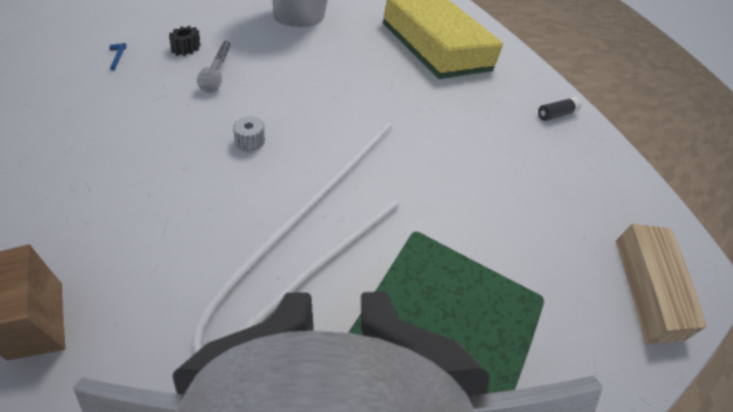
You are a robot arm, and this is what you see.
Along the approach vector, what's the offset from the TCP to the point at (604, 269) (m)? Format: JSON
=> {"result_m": 0.094}
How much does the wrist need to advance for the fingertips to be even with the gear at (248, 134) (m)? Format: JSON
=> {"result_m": 0.128}
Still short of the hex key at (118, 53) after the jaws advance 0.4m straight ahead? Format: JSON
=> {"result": false}
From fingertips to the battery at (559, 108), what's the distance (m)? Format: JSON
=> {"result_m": 0.285}
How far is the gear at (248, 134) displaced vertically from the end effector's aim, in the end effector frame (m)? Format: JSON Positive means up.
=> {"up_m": 0.058}
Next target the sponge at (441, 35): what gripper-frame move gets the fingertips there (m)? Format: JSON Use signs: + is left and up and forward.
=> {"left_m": -0.080, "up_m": 0.138, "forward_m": 0.226}
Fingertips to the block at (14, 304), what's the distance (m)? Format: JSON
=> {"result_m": 0.143}
